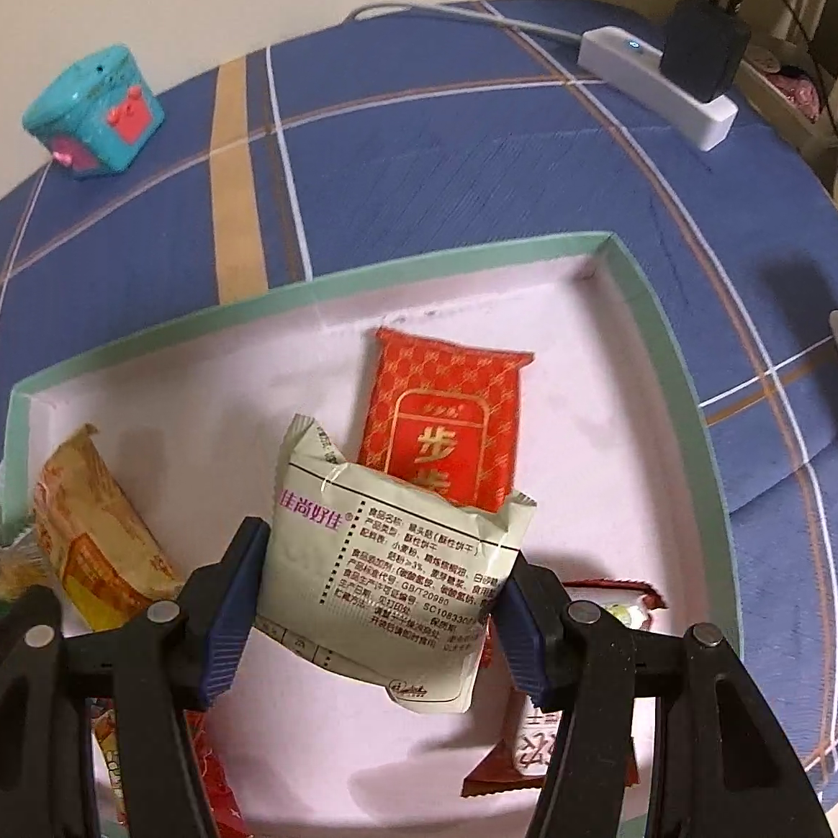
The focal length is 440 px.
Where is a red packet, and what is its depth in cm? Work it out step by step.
Position in the image: (447, 421)
Edge pixels: (367, 406), (517, 433)
Span in pixels = √((517 − 367)² + (433 − 406)²) = 152 px
Physical span ≈ 5.4 cm
Depth = focal length × physical span ÷ span in pixels = 440 × 5.4 ÷ 152 = 15.6 cm
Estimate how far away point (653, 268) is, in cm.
16.9
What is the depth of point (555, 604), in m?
0.080
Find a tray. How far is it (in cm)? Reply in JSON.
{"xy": [649, 306], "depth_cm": 13.8}
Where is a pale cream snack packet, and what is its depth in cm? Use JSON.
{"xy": [397, 565], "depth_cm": 9.6}
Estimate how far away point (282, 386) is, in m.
0.181
